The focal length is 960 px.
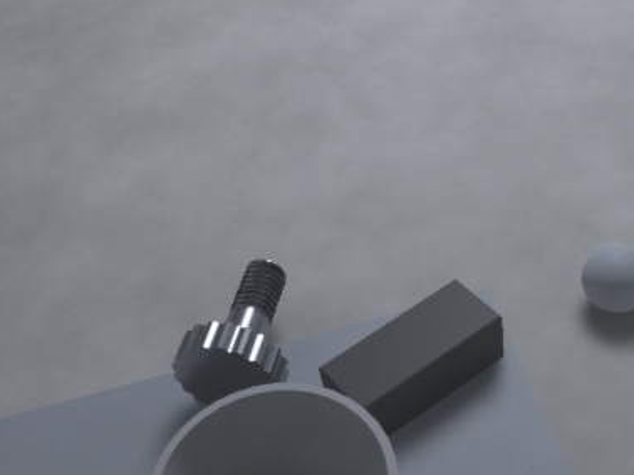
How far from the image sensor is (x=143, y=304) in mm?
480

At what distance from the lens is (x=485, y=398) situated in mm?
404

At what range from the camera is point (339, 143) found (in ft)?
1.788

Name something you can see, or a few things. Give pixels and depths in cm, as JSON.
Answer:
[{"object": "ball", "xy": [618, 277], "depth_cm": 40.8}, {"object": "block", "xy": [418, 356], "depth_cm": 39.1}, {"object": "bolt", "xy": [239, 344], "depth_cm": 38.7}]

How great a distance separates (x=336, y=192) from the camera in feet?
1.693

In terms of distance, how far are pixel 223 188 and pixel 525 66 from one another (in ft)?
0.623

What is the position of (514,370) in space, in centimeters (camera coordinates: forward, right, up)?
(41.3, 8.4, -5.7)

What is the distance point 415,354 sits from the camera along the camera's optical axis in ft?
1.286

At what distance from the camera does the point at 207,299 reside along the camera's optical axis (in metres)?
0.475

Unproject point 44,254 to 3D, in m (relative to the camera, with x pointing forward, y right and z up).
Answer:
(0.519, -0.148, -0.009)

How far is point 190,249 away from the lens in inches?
19.80

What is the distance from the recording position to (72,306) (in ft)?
1.598
